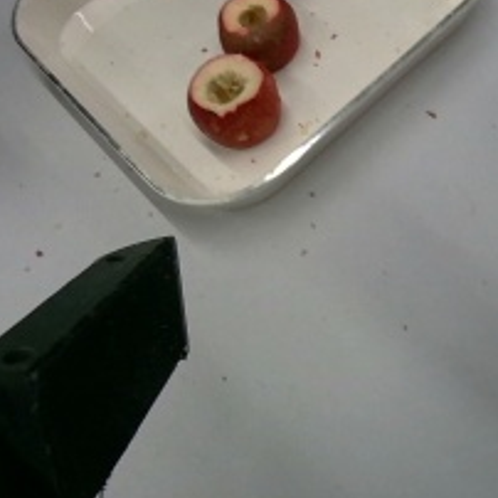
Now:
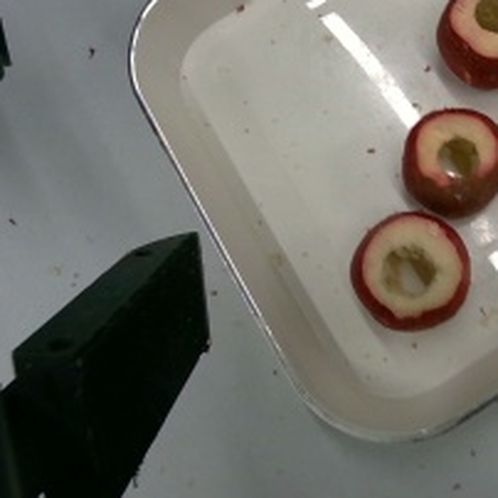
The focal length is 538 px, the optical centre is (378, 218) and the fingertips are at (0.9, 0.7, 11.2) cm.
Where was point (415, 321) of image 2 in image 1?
[240, 127]
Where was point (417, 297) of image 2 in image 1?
[233, 99]
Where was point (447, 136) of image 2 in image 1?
[244, 7]
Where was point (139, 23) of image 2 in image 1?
[20, 1]
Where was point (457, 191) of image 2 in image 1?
[254, 35]
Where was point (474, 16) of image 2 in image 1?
out of view
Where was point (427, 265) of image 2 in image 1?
[238, 80]
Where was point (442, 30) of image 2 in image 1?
out of view
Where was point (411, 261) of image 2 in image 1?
[228, 85]
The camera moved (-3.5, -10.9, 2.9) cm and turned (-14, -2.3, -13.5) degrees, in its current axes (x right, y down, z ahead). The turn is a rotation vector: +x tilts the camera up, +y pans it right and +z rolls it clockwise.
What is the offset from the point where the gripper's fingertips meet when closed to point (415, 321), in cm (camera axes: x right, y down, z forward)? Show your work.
In image 1: (240, 127)
Lens distortion: small
Corrected for the turn = (240, 127) rotated by (14, 2.3, 13.5) degrees = (295, -45)
Disparity in y = -45 - 321 = -366 px
Pixels from centre = -45 - 218 = -263 px
Depth = (focal length · move down - pixels from centre · move ahead) / disparity = (538 · (-10.9) - (-263) · 2.9) / (-366) = (-5864.2 - (-762.7)) / (-366) = -5101.5 / (-366) = 13.9 cm
Right of the camera = (x - centre x) · depth / focal length = (415 - 378) · 13.9 / 538 = 1.0 cm
Down from the camera = (y - centre y) · depth / focal length = (321 - 218) · 13.9 / 538 = 2.7 cm
From the fingertips = (right, down, depth) - fingertips = (1.0, 2.7, 13.9) - (0.9, 0.7, 11.2) = (0.1, 2.0, 2.7) cm
Between the fingers? no
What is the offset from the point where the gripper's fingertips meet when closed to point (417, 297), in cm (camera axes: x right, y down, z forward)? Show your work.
In image 1: (233, 99)
Lens distortion: small
Corrected for the turn = (233, 99) rotated by (14, 2.3, 13.5) degrees = (294, -79)
Disparity in y = -79 - 297 = -376 px
Pixels from centre = -79 - 218 = -297 px
Depth = (focal length · move down - pixels from centre · move ahead) / disparity = (538 · (-10.9) - (-297) · 2.9) / (-376) = (-5864.2 - (-861.3)) / (-376) = -5002.9 / (-376) = 13.3 cm
Right of the camera = (x - centre x) · depth / focal length = (417 - 378) · 13.3 / 538 = 1.0 cm
Down from the camera = (y - centre y) · depth / focal length = (297 - 218) · 13.3 / 538 = 2.0 cm
From the fingertips = (right, down, depth) - fingertips = (1.0, 2.0, 13.3) - (0.9, 0.7, 11.2) = (0.1, 1.3, 2.1) cm
Between the fingers? no
